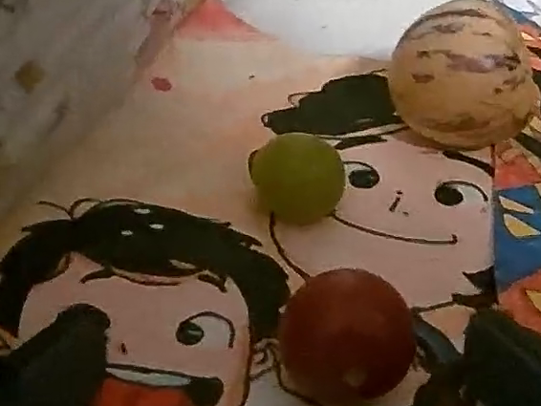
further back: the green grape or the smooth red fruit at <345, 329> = green grape
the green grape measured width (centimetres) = 2.6
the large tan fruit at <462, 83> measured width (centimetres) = 4.6
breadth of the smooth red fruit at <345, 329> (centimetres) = 2.9
